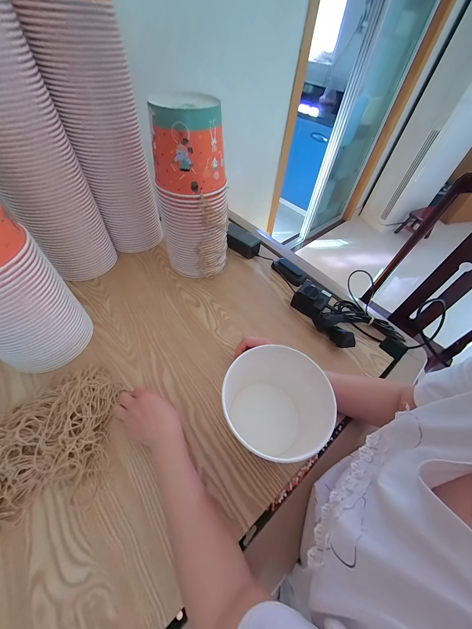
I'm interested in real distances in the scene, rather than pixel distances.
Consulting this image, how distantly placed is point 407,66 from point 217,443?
7.726 ft

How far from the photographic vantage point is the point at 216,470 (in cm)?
38.4

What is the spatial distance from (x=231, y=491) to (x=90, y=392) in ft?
0.948

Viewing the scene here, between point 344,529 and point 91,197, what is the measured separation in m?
0.742

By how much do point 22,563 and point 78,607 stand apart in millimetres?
95

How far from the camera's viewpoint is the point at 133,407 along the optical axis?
1.220ft

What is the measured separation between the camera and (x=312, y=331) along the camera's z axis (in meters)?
0.567

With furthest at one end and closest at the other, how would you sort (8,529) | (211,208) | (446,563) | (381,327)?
1. (381,327)
2. (211,208)
3. (8,529)
4. (446,563)

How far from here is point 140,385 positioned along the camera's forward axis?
1.503ft

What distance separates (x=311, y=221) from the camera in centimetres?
206.9

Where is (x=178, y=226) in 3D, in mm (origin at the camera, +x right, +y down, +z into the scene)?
(-138, -210, 554)

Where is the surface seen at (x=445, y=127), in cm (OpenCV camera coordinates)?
(156.2, -139.9, 172.9)

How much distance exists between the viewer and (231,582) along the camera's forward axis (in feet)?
0.833

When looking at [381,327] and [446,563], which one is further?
[381,327]

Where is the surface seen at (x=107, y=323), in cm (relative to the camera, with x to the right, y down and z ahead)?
(-30.2, 2.1, 54.4)

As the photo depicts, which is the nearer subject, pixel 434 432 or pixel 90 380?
pixel 434 432

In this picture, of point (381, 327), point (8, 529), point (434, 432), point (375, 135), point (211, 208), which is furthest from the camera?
point (375, 135)

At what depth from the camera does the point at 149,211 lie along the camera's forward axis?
2.073 feet

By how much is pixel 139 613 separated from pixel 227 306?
0.511 metres

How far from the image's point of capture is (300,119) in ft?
5.483

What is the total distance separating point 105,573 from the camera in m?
0.307

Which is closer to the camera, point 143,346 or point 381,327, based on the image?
point 143,346

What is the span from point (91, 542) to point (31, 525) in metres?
0.091
